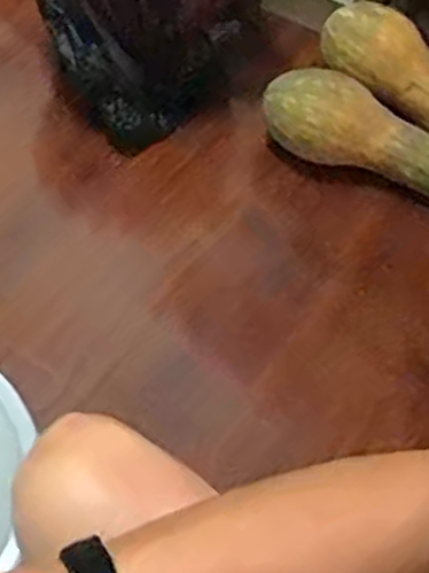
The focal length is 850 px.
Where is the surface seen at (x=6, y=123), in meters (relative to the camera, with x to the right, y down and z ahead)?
(-0.532, -0.415, 2.112)

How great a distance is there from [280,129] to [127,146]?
233mm

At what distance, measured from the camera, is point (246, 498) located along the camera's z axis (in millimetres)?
416

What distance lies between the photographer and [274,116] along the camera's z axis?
1.284m

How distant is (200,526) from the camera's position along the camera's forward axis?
408 mm

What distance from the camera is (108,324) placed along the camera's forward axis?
2.455 metres

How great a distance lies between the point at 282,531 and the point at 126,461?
142 millimetres

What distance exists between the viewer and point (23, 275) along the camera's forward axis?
7.724 ft

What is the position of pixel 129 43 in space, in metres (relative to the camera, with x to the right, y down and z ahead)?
(-0.123, -0.354, 1.211)

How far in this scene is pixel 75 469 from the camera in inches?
20.39

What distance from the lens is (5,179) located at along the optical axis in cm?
220.5

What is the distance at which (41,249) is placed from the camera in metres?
2.308

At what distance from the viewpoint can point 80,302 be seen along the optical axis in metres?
2.406

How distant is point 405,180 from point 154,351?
127.7 cm

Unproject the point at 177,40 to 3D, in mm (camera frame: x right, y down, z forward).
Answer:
(-53, -356, 1213)
